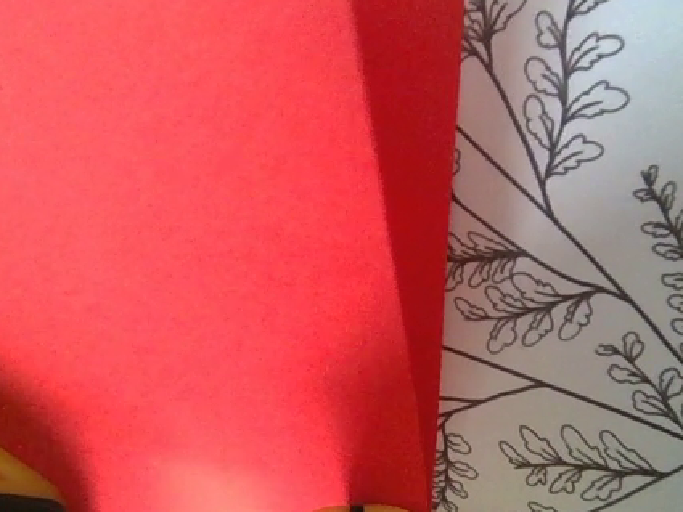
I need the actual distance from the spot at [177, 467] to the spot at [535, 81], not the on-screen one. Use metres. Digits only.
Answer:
0.08
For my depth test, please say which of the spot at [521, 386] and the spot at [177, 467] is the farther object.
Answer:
spot at [177, 467]
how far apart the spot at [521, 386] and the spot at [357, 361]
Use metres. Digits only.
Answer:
0.02
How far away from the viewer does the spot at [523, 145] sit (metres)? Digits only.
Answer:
0.07
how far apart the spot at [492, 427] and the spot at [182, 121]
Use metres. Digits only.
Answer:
0.06
